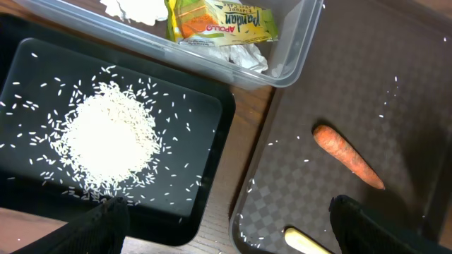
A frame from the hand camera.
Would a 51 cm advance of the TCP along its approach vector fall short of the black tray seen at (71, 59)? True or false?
False
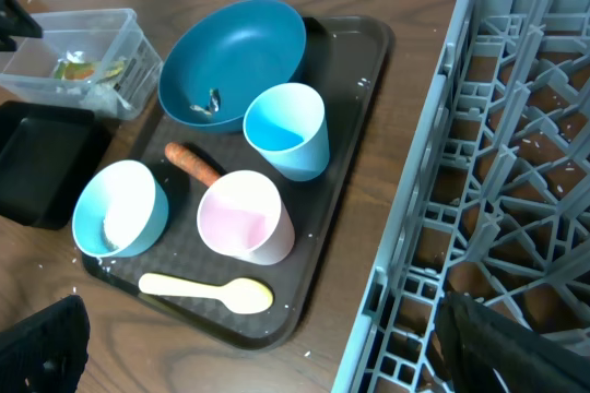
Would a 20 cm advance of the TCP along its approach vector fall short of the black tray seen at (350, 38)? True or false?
True
